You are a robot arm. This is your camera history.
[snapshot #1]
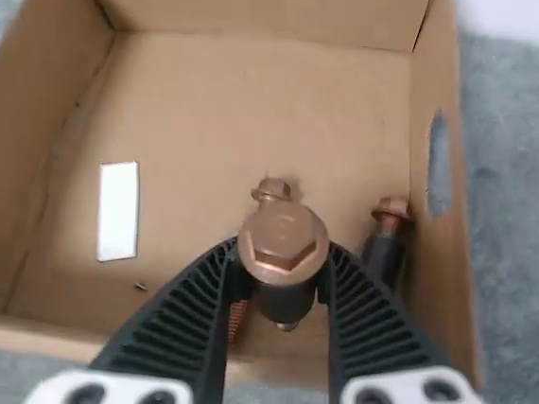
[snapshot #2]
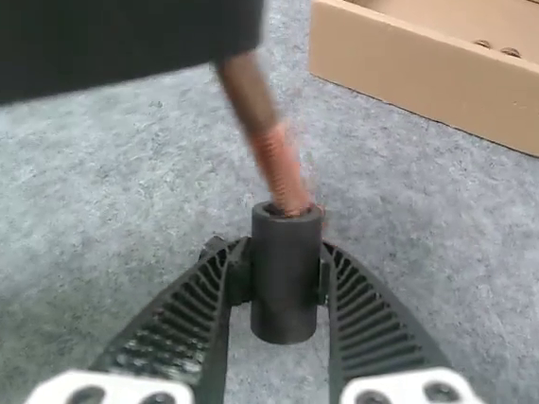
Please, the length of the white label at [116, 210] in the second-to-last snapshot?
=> 0.051 meters.
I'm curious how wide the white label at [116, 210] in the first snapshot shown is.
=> 0.021 meters.
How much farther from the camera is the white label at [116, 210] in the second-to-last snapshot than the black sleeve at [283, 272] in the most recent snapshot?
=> 0.106 meters.
